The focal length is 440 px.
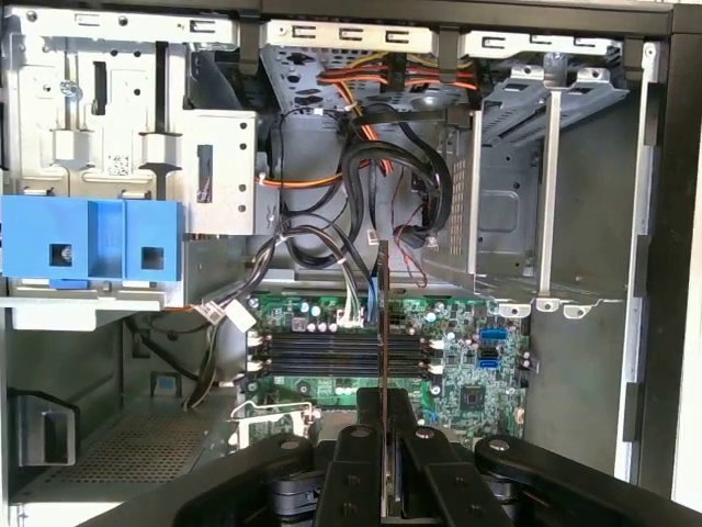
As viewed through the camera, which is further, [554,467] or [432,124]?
[432,124]

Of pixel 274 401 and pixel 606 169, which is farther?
pixel 274 401

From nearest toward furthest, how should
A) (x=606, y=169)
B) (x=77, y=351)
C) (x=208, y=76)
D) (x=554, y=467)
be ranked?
(x=554, y=467)
(x=208, y=76)
(x=606, y=169)
(x=77, y=351)

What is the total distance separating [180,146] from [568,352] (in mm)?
292

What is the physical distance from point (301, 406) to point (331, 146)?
0.728ft

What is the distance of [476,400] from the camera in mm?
375

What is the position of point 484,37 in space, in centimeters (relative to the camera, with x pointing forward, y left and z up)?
(20.4, -6.3, 10.9)

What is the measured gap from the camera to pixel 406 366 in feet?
1.198

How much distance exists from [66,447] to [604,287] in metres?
0.321

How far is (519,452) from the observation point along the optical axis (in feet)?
0.345

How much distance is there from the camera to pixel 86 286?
0.694ft

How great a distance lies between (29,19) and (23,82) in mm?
28

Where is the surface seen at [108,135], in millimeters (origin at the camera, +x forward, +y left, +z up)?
(208, 118, 64)

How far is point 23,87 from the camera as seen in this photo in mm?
205

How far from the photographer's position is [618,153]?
26.0 cm

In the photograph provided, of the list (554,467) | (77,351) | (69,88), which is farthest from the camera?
(77,351)

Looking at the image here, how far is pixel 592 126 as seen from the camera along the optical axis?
0.281m

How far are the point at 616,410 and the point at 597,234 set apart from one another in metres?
0.114

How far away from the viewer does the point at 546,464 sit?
0.098 m

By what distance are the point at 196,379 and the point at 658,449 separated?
323 millimetres

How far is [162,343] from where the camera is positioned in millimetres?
371

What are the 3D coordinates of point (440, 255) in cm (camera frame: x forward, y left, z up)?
(30.8, -6.3, 0.9)

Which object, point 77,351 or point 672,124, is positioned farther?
point 77,351
